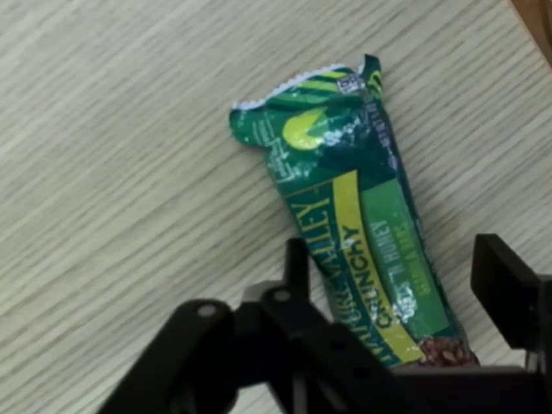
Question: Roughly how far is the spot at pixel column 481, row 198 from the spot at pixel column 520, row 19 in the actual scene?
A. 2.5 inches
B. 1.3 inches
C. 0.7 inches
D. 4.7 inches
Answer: A

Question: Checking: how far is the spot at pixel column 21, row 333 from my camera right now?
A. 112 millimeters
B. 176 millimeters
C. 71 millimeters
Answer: B

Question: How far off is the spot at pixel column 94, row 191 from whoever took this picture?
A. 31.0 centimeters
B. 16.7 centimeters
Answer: B

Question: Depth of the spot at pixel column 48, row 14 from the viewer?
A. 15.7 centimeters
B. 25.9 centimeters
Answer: A

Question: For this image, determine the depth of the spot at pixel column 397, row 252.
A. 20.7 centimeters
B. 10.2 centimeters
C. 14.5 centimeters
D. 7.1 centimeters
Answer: C

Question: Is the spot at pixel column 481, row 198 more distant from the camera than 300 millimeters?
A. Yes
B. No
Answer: B

